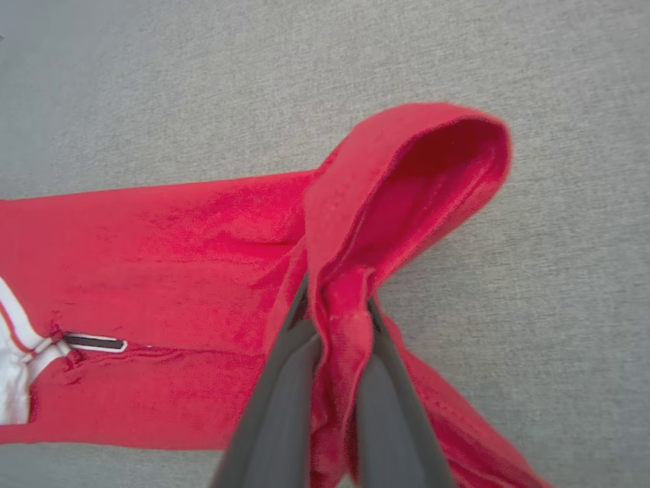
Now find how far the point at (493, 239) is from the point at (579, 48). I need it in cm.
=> 10 centimetres
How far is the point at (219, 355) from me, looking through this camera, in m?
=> 0.18 metres
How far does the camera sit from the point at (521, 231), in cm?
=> 15 centimetres
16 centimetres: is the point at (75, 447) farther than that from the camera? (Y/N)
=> Y
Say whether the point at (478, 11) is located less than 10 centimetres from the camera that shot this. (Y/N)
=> N
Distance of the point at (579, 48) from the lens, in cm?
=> 16 centimetres
